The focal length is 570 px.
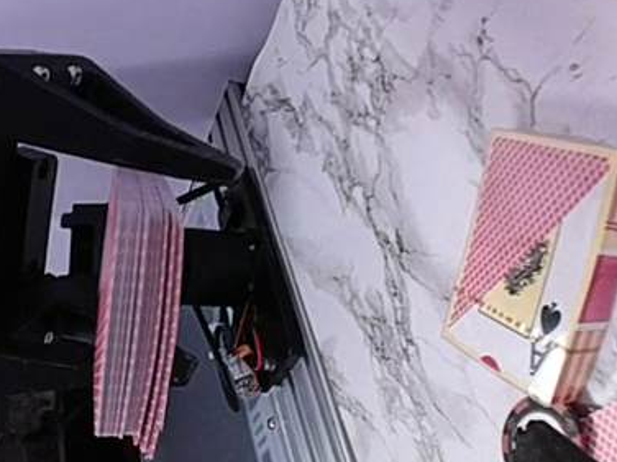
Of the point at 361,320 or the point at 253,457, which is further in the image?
the point at 253,457

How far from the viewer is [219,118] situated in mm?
597

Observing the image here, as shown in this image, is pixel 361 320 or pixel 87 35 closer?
pixel 361 320

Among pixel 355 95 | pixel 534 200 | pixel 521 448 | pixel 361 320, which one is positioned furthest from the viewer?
pixel 355 95

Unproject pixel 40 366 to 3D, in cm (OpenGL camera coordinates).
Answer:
(-8.0, -4.2, -15.4)

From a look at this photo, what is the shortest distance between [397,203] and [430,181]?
0.093ft

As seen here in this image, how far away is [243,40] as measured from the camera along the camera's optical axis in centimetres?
55.5

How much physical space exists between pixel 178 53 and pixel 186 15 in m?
0.045

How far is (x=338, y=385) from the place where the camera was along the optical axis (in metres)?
0.341

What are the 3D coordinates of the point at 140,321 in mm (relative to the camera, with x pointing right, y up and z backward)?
(-36, -20, -117)

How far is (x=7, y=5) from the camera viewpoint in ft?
1.478

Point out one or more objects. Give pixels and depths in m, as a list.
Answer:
- deck (135,326): 0.117 m
- card box (543,271): 0.190 m

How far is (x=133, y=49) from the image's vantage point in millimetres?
529

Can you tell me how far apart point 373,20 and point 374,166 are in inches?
3.78

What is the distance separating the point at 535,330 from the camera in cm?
19.0

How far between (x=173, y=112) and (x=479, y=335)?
0.479m

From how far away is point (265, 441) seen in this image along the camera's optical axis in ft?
1.390

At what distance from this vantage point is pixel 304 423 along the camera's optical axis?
0.376m
